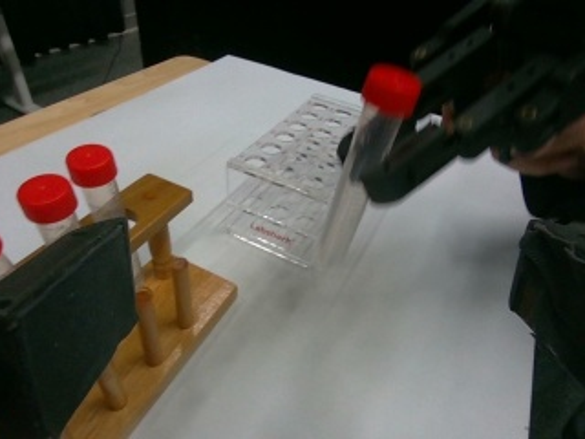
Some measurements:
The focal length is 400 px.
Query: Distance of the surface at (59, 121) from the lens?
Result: 49.2 centimeters
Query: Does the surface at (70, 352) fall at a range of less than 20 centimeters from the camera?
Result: Yes
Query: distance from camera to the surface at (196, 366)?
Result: 24.8 centimeters
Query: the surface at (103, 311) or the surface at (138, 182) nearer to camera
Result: The surface at (103, 311)
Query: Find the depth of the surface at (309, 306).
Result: 29.3 centimeters
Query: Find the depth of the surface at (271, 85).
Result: 58.8 centimeters
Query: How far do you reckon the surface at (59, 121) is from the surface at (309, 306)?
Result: 41.1 centimeters
